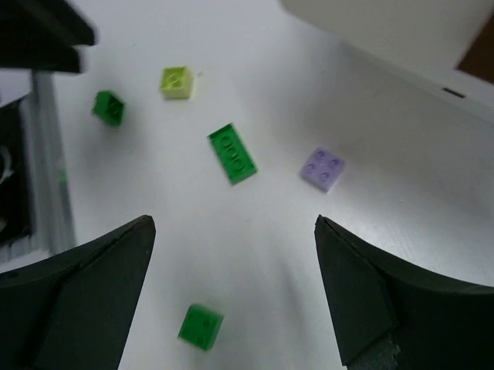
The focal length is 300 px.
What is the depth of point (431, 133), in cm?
30.1
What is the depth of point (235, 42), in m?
0.386
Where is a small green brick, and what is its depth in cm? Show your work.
Location: (239, 166)
Endpoints: (219, 160), (244, 147)
Size in the image = sqrt((244 - 219)^2 + (160 - 147)^2) = 28 px
True size ≈ 3.1 cm
Depth = focal length * true size / size in the image = 300 * 3.1 / 28 = 33.2 cm
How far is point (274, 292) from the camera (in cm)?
29.3
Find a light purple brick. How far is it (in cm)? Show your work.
Location: (321, 169)
Endpoints: (313, 183), (332, 154)
Size in the image = sqrt((332 - 313)^2 + (183 - 154)^2) = 35 px
True size ≈ 3.4 cm
Depth = focal length * true size / size in the image = 300 * 3.4 / 35 = 29.1 cm
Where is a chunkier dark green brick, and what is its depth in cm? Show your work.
Location: (109, 107)
Endpoints: (105, 123), (112, 92)
Size in the image = sqrt((112 - 105)^2 + (123 - 92)^2) = 32 px
True size ≈ 3.9 cm
Depth = focal length * true size / size in the image = 300 * 3.9 / 32 = 36.6 cm
